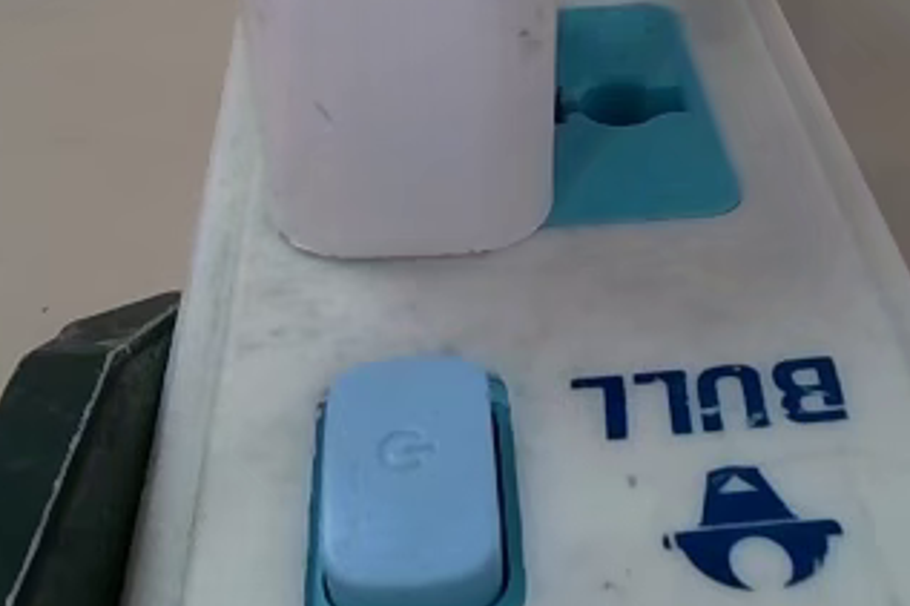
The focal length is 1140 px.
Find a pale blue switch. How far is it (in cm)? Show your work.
Location: (414, 555)
Endpoints: (320, 492), (498, 492)
Apparent span = 498 - 320 = 178 px
Real span ≈ 1.1 cm
Distance = focal length * real span / apparent span = 1140 * 1.1 / 178 = 7.0 cm
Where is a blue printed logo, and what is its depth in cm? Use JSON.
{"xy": [744, 509], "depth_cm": 7.0}
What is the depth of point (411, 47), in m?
0.078
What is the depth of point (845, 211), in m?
0.090
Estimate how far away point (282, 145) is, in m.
0.084
